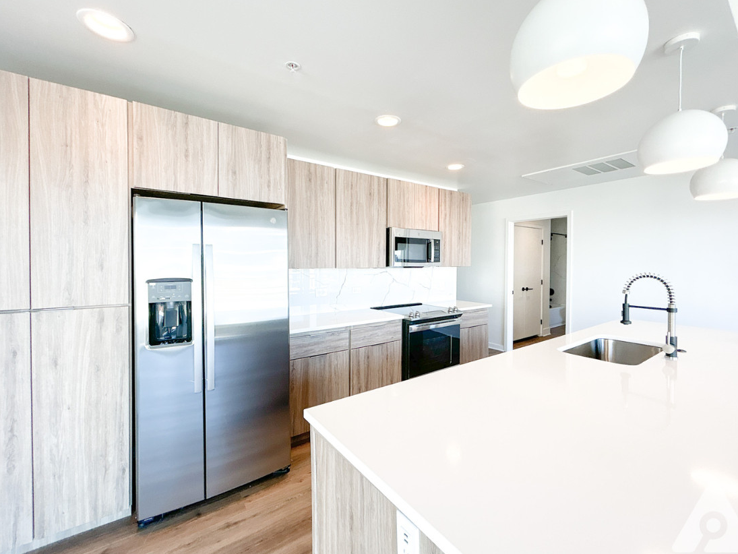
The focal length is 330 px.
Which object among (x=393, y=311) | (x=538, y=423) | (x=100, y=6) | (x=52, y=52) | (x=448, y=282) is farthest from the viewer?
(x=448, y=282)

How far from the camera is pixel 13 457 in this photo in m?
1.51

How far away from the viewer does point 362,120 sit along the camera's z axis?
2.25 m

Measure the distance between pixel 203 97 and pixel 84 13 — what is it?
677 millimetres

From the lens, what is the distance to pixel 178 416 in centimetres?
180

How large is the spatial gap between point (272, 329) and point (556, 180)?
12.0ft

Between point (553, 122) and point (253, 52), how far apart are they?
195cm

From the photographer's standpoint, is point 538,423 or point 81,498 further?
point 81,498

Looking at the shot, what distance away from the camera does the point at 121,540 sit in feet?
5.53

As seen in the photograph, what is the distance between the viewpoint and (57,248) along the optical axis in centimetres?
157

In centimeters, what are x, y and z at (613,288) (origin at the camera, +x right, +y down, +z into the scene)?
(294, 13, 386)

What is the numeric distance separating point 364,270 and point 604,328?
7.12 ft

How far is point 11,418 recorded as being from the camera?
4.93 ft

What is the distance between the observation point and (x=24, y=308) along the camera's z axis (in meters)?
1.51

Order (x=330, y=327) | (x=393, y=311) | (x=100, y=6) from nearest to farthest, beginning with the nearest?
(x=100, y=6), (x=330, y=327), (x=393, y=311)

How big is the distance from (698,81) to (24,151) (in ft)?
11.1

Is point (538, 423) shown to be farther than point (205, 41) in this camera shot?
No

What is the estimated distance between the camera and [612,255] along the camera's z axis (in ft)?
12.7

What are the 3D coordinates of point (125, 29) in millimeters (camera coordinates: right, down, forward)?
(-1010, -1028, 1376)

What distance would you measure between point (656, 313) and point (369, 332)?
3.17 metres

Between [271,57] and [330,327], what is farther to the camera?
[330,327]

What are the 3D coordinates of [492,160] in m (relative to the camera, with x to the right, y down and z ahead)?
(1.18, -1.11, 3.08)

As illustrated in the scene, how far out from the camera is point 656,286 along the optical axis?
3521 millimetres
